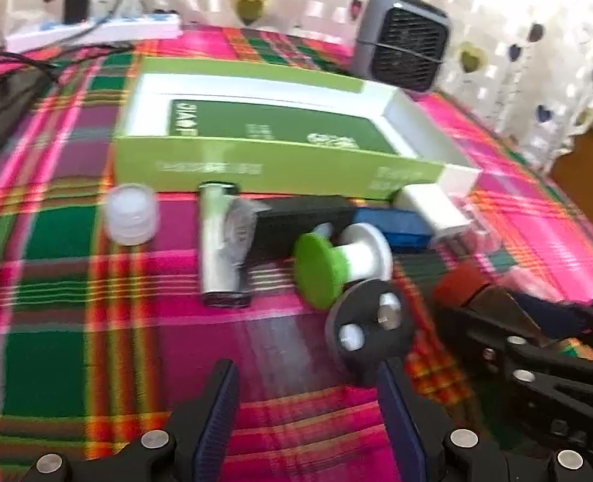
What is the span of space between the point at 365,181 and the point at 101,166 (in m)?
0.163

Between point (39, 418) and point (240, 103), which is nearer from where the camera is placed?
point (39, 418)

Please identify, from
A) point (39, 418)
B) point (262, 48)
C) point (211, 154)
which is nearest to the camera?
point (39, 418)

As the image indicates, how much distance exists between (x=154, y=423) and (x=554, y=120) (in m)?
1.065

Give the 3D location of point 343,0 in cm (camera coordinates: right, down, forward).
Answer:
(7.9, -43.1, 55.7)

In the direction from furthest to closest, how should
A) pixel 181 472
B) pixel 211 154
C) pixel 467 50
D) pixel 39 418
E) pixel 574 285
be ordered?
pixel 467 50 → pixel 574 285 → pixel 211 154 → pixel 39 418 → pixel 181 472

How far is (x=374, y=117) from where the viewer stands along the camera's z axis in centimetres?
34.9

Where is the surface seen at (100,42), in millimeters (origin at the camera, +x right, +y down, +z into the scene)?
(-261, -271, 393)

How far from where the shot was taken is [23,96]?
9.27 inches

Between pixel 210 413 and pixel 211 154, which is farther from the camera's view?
pixel 211 154

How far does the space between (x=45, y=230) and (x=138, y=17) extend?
426 mm

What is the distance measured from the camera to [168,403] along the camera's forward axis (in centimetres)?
11.5

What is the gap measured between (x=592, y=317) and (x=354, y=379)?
128 mm

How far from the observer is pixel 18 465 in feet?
0.263

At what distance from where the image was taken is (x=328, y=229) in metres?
0.176

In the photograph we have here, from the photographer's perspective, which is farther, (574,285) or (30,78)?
(30,78)

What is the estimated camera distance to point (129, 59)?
1.137 ft

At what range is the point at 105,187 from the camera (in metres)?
0.188

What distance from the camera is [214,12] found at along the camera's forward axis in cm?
52.0

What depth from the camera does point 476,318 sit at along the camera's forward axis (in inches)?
5.62

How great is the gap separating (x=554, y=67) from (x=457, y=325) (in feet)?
3.119

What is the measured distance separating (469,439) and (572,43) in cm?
102.1

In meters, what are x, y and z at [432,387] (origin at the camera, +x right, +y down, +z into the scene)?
(0.060, 0.063, 0.144)
